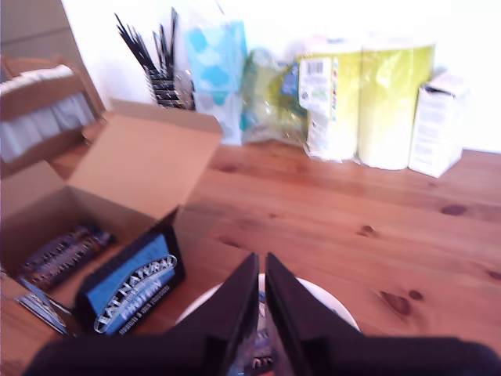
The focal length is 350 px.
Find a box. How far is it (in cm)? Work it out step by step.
Location: (441, 119)
Opposite edges: (431, 176), (449, 72)
Size in the image = √((449 − 431)² + (176 − 72)²) = 106 px
True size ≈ 17.6 cm
Distance = focal length × true size ÷ size in the image = 350 × 17.6 ÷ 106 = 58.1 cm
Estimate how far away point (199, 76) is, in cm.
76.4
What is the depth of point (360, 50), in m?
0.598
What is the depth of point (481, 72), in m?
0.622
